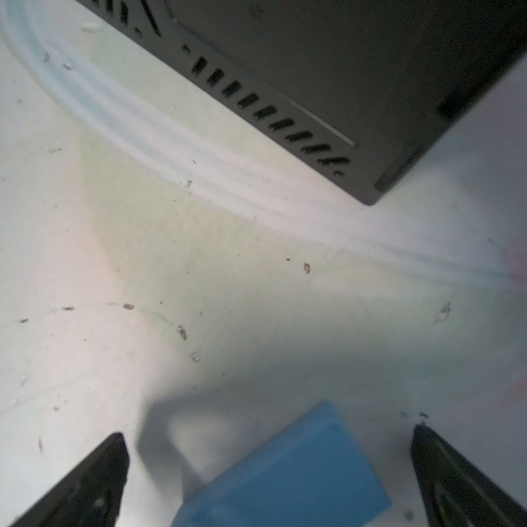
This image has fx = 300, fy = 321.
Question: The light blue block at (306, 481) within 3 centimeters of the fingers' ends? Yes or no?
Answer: Yes.

